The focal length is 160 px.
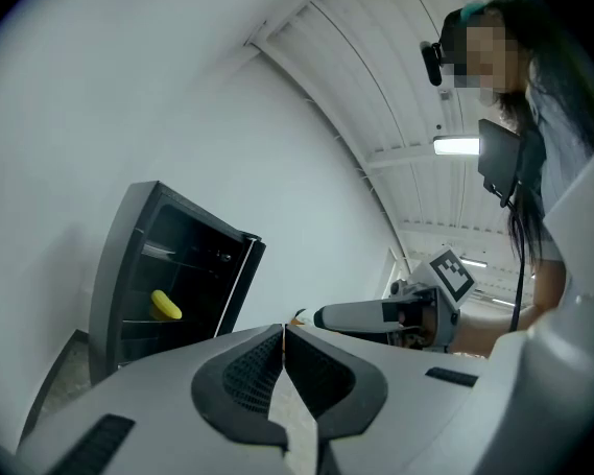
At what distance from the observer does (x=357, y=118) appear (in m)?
1.65

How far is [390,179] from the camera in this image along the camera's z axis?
228.7 cm

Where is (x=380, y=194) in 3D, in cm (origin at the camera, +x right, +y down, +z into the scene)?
(139.7, -71.9, 246.7)

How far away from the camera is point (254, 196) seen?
121.3 cm

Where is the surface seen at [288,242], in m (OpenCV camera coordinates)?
(-0.078, 0.049, 1.474)

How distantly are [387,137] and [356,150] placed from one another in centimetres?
44.5

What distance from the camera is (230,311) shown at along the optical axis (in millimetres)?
511

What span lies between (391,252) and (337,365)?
13.475 feet

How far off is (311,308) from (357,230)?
50.96 inches

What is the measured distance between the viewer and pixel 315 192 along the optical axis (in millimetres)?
1657

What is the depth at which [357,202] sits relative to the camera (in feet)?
7.29

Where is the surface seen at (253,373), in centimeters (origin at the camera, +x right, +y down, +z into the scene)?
(-2.2, 7.2, 6.5)

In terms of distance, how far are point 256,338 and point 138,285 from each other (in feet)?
2.38

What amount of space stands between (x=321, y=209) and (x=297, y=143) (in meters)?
0.73

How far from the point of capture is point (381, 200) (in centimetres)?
257.8

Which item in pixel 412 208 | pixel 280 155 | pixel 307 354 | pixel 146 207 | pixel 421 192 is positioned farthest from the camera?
pixel 412 208

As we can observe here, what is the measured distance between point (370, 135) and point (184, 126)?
206.4 cm

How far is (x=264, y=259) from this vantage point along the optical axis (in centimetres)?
132.0

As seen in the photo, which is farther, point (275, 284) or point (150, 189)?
point (275, 284)

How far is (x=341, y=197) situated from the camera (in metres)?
1.97

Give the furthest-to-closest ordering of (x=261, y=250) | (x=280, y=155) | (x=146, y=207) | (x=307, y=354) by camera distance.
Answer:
1. (x=280, y=155)
2. (x=261, y=250)
3. (x=146, y=207)
4. (x=307, y=354)

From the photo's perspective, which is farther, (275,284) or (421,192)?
(421,192)

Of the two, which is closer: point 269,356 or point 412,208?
point 269,356
